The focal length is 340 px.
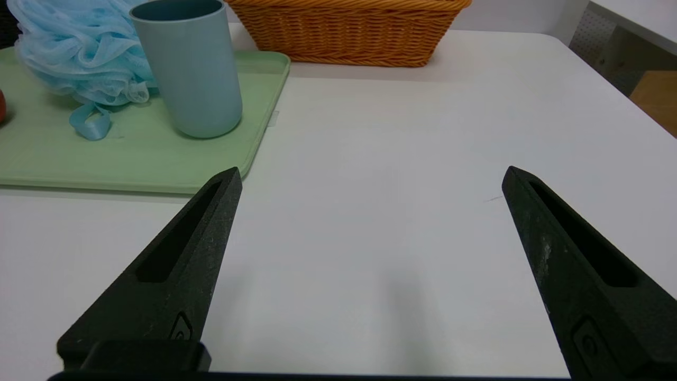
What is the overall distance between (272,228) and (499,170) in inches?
7.68

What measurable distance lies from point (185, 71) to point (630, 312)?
289 mm

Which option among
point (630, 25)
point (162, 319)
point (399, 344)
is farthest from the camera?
point (630, 25)

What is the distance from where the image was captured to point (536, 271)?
0.312ft

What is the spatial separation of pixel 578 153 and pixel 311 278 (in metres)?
0.271

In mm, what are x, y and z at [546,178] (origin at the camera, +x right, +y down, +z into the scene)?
(172, -12, 285)

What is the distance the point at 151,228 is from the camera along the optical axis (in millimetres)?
238

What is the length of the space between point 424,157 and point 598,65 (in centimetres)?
78.4

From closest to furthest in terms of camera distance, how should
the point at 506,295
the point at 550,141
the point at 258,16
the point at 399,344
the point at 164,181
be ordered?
the point at 399,344
the point at 506,295
the point at 164,181
the point at 550,141
the point at 258,16

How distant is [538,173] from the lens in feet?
0.947

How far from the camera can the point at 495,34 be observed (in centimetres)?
54.6

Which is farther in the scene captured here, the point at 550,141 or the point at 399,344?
the point at 550,141

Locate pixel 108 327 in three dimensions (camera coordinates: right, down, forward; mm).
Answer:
(-42, 25, 62)

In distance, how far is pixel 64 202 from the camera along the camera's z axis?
254 mm

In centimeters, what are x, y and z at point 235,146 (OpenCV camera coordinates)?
(-9.4, -4.1, 30.5)

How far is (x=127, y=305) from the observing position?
0.066m

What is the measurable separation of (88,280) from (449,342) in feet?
0.706

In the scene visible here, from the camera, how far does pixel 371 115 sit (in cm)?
35.4

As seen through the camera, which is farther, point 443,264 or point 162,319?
point 443,264

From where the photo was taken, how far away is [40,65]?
0.979ft

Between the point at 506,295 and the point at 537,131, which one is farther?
the point at 537,131

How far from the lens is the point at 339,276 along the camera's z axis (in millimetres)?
212

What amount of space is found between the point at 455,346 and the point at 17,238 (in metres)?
0.287
